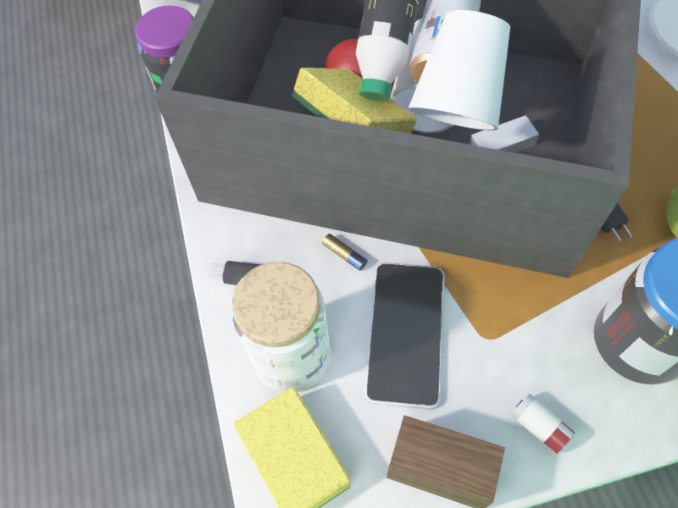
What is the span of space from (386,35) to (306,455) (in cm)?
38.6

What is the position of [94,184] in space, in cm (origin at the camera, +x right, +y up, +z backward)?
(-57.4, 16.4, -153.4)

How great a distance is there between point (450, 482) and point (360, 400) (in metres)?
0.123

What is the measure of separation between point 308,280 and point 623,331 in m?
0.277

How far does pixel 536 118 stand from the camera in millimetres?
752

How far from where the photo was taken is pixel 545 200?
1.823 ft

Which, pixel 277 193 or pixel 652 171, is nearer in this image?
pixel 277 193

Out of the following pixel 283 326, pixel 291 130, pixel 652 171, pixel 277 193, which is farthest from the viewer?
pixel 652 171

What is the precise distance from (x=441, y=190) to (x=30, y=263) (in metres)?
1.157

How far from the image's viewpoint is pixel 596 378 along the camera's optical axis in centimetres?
61.3

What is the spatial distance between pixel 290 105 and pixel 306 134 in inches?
9.01

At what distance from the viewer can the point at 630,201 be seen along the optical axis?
70.1 centimetres

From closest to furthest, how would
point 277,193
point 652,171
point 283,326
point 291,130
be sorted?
point 283,326
point 291,130
point 277,193
point 652,171

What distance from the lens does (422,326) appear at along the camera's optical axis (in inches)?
24.98

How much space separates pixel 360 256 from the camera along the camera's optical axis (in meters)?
0.666

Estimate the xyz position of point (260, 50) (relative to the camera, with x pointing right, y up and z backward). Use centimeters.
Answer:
(-9.4, 24.4, -78.4)

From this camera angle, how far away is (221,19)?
649 millimetres

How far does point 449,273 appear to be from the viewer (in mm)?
669

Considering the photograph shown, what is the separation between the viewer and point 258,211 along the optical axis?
704 mm

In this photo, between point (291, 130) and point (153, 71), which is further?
point (153, 71)

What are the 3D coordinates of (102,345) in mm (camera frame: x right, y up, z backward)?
(-487, -188, -1348)

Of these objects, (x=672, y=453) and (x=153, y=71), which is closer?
(x=672, y=453)

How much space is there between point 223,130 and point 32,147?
1.200 metres
